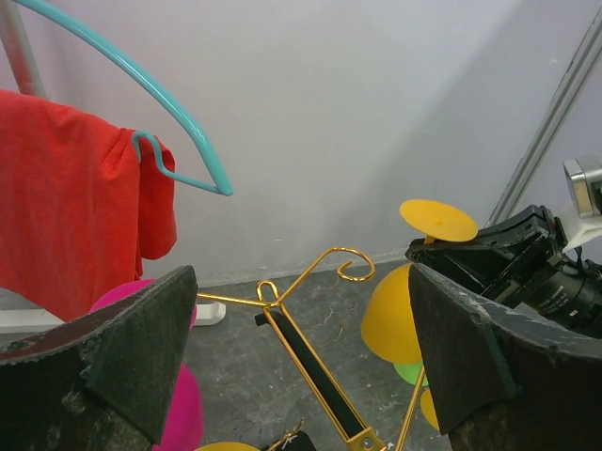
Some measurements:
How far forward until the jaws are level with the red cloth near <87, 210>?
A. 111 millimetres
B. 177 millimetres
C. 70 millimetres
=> A
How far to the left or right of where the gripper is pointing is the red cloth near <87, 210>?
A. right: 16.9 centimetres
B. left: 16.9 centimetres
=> B
